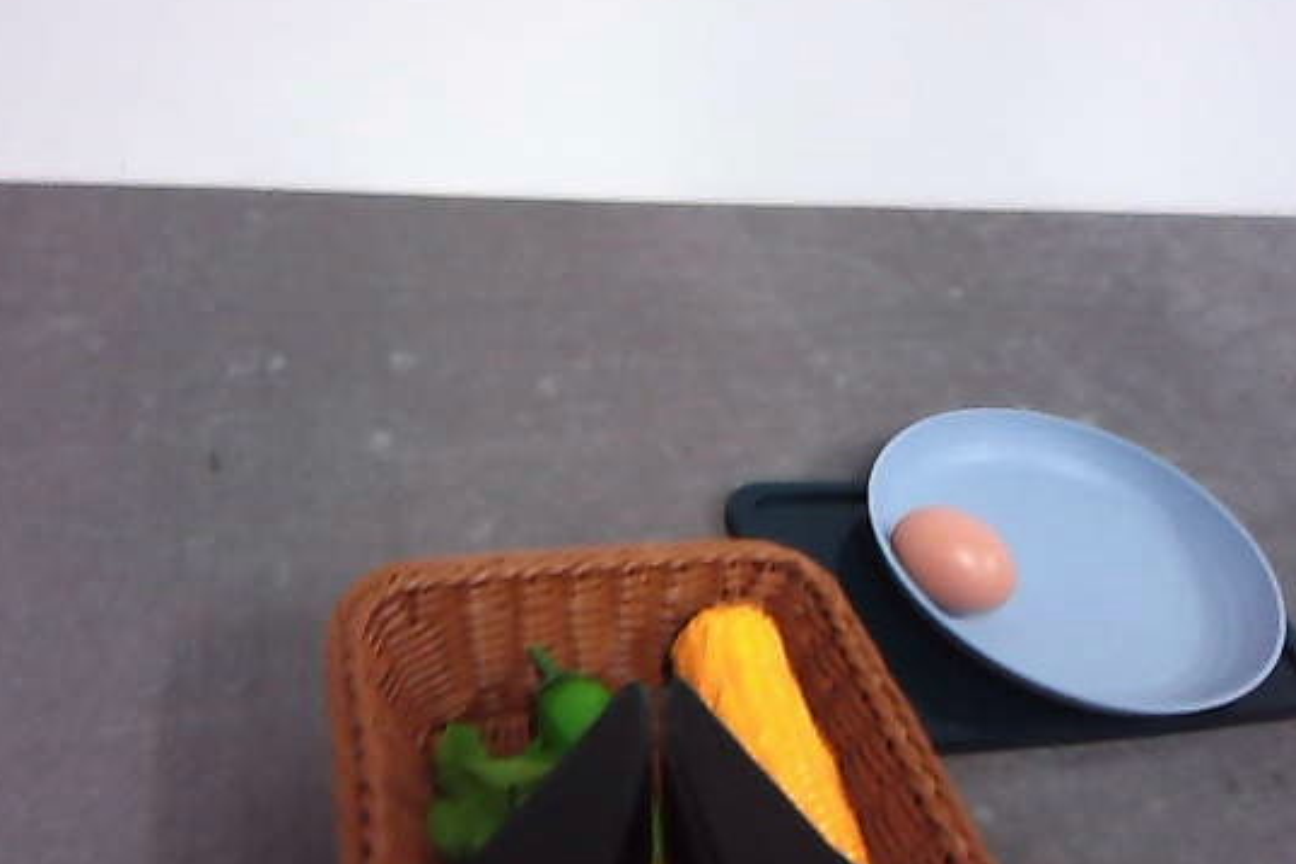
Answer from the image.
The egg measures 5.9 cm across.
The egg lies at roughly 51.2 cm from the camera.
